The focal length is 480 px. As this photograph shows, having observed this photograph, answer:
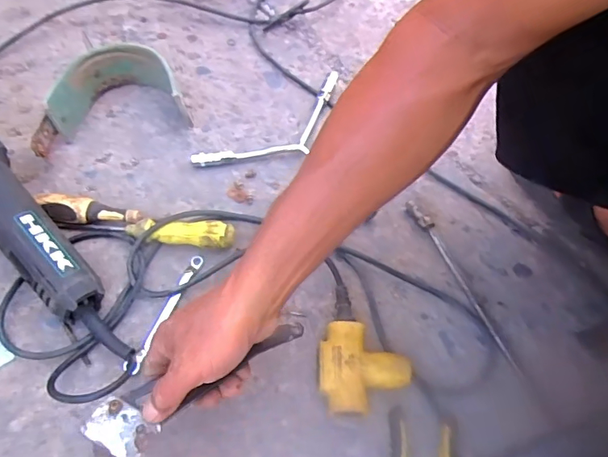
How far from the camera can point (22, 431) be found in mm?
439

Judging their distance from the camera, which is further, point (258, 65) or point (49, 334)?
point (258, 65)

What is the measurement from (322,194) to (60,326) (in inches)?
12.85

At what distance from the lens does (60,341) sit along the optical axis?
48.1 cm

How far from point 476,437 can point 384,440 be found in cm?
8.9

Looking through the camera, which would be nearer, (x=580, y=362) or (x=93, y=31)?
(x=580, y=362)

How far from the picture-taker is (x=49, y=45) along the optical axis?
702 mm

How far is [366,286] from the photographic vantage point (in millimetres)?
529

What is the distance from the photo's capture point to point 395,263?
1.790 feet

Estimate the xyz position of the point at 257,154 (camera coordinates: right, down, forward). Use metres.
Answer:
(-0.059, -0.094, 0.607)

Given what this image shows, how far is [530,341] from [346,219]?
0.956 ft

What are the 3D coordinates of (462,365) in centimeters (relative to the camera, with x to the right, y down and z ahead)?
(16.3, 14.0, 48.8)

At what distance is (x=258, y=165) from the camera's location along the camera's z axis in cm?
60.7

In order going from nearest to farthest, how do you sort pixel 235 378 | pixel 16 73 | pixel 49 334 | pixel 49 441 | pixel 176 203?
pixel 235 378
pixel 49 441
pixel 49 334
pixel 176 203
pixel 16 73

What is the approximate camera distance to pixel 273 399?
1.518 ft

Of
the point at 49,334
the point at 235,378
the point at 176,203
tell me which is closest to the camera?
the point at 235,378

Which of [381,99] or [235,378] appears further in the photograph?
[235,378]

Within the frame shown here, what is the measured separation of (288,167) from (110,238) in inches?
9.06

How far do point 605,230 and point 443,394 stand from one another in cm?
25.9

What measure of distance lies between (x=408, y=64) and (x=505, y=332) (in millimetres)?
329

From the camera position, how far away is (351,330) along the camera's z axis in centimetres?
46.4

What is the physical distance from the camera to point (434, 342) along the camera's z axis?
1.635 ft

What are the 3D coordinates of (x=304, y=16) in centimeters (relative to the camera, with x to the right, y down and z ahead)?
(0.1, -33.9, 76.2)
